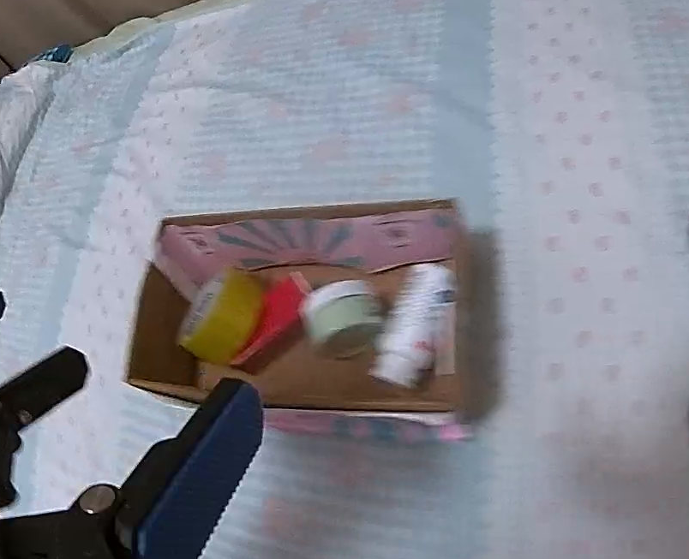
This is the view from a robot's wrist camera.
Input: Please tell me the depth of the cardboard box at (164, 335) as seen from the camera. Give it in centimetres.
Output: 51.3 centimetres
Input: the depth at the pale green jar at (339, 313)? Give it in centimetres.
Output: 44.2 centimetres
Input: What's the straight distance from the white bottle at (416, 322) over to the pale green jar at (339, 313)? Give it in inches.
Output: 2.6 inches
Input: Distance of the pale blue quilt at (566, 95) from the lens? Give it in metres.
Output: 0.496 metres
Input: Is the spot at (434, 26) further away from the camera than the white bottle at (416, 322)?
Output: yes
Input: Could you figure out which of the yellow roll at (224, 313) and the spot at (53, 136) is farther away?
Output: the spot at (53, 136)
